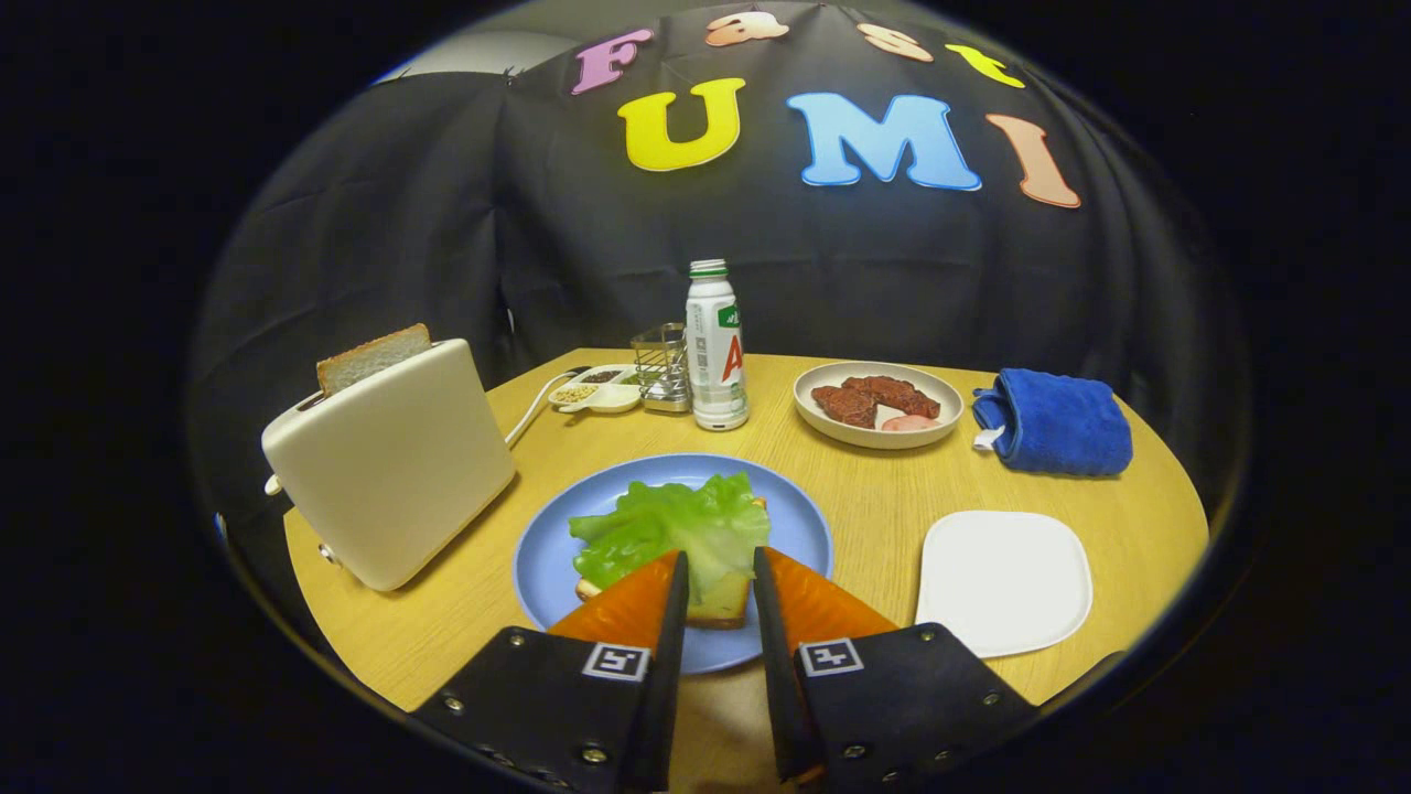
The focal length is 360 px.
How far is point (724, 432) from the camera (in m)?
0.409
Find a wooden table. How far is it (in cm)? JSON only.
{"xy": [861, 485], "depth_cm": 29.0}
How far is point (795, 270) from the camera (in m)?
0.648
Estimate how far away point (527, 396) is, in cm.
55.5
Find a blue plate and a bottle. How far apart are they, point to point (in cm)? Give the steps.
Blue plate: at (541, 551), depth ≈ 20.2 cm
Bottle: at (715, 347), depth ≈ 37.3 cm
Difference across the image ≈ 21.6 cm
Depth difference = 37.3 - 20.2 = 17.1 cm
Straight-line distance = sqrt(difference across the image^2 + depth difference^2) = sqrt(21.6^2 + 17.1^2) = 27.5 cm
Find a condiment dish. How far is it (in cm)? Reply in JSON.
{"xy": [595, 390], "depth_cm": 51.0}
